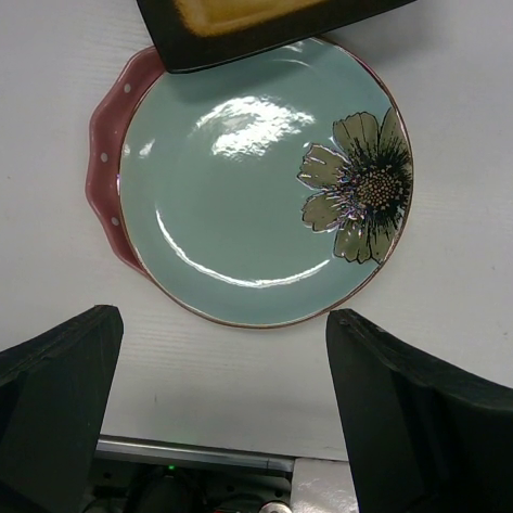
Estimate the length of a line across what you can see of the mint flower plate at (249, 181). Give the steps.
Real size ≈ 21.9 cm
Edges: (88, 195), (412, 175)
Size in pixels = √((412 - 88)² + (195 - 175)²) = 325 px
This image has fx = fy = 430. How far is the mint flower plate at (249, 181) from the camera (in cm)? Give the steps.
Distance = focal length · real size / size in pixels = 430 · 21.9 / 325 = 29.0 cm
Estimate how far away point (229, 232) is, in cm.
29.8
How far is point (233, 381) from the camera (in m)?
0.338
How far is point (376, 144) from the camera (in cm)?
27.6
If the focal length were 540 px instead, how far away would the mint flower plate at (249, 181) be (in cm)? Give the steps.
Distance = focal length · real size / size in pixels = 540 · 21.9 / 325 = 36.4 cm
